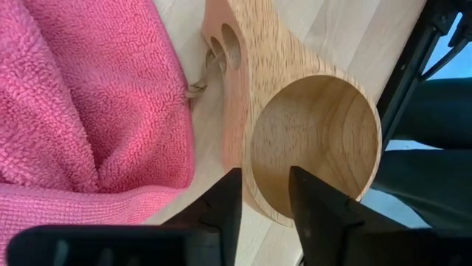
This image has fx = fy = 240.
Taking the wooden cup at (302, 122) as the fixed target, in which direction, right or left, must the pink cloth at (97, 136) travel within the frame? -> right
Will the fingertips go beyond the pink cloth at (97, 136) if the gripper is pushed forward 2 inches? -> Yes
Considering only up and down in the image, which one takes the gripper toward the pink cloth at (97, 136)? -> up
